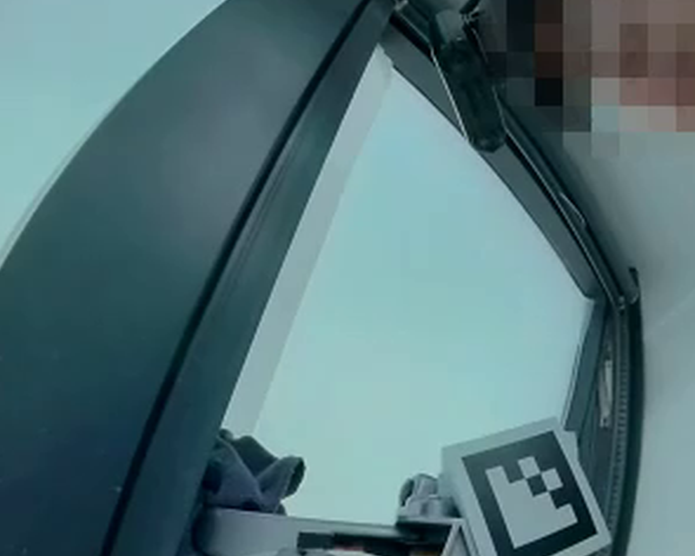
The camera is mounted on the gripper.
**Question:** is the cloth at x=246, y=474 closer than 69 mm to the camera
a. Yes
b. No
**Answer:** b.

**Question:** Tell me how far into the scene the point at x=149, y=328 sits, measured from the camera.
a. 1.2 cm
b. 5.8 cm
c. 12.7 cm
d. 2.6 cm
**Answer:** c.

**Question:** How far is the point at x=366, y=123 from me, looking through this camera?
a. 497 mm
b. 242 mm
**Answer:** a.

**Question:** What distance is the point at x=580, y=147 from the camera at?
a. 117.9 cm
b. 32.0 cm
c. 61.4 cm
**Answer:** c.

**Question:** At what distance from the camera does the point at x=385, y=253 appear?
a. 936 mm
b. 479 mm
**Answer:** b.

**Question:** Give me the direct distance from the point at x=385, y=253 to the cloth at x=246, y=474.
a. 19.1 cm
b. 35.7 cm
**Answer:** b.

